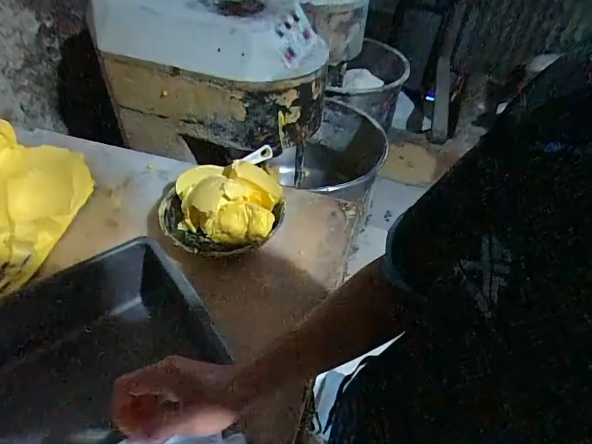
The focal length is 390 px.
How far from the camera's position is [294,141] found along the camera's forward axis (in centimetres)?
113.1

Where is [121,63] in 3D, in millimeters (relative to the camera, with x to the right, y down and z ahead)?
(-450, -410, 1014)

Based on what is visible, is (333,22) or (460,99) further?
(460,99)

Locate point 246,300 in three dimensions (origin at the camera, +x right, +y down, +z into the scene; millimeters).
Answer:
(-89, 143, 707)

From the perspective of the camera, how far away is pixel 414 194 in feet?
6.894

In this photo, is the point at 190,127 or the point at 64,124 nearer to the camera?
the point at 190,127

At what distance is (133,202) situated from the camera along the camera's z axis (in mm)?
907

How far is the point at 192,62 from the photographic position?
43.76 inches

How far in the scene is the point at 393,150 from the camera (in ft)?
7.726

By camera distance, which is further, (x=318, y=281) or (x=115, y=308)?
(x=318, y=281)

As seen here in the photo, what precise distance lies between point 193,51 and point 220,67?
0.084 metres

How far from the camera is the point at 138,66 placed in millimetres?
984

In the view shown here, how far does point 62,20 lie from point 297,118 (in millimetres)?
1002

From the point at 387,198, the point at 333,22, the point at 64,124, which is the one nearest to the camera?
the point at 333,22

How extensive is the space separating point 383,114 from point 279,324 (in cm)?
112.5

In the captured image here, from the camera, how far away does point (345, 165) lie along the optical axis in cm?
164.2

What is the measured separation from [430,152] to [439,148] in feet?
0.219

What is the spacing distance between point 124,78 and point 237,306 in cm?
73.3

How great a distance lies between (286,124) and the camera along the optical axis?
1047 millimetres

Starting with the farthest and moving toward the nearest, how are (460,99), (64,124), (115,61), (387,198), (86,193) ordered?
1. (460,99)
2. (387,198)
3. (64,124)
4. (115,61)
5. (86,193)

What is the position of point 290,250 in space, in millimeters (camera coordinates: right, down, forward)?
(-11, 56, 775)

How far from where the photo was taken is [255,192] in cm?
81.4

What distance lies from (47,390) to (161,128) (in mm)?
807
